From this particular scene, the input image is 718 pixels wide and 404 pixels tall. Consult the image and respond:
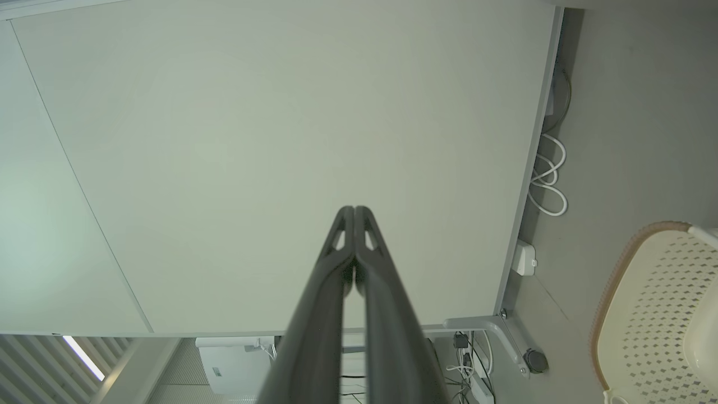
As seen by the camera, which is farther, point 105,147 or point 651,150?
point 105,147

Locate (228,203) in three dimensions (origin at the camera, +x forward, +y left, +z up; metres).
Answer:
(0.714, 0.336, -0.009)

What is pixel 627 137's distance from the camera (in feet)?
1.607

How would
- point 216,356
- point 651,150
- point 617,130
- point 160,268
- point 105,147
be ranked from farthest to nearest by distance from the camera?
point 216,356 > point 160,268 > point 105,147 > point 617,130 > point 651,150

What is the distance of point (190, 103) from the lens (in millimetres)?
604

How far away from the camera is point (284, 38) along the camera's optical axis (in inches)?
21.82

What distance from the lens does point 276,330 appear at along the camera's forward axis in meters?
0.924

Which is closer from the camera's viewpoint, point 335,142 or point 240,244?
point 335,142

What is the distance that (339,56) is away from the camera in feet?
1.876

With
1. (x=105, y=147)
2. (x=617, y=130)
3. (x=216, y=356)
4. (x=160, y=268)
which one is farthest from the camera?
(x=216, y=356)

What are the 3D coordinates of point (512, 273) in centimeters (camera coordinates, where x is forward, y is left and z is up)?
(93.0, -53.3, -25.3)

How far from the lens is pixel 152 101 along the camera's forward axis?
0.598 metres

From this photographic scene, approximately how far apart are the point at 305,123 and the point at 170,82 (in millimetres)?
301

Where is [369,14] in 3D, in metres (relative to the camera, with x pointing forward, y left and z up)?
(0.539, -0.026, 0.369)

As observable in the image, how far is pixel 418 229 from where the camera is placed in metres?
0.760

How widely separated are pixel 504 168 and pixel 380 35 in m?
0.433

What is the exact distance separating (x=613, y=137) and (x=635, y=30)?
0.192 metres

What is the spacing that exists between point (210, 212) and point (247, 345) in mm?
743

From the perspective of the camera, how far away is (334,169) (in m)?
0.678

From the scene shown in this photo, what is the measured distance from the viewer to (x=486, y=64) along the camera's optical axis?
1.910 ft

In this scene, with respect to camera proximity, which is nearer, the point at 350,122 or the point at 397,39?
the point at 397,39

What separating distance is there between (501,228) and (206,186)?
0.797 m

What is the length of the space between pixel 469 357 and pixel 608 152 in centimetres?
115.0
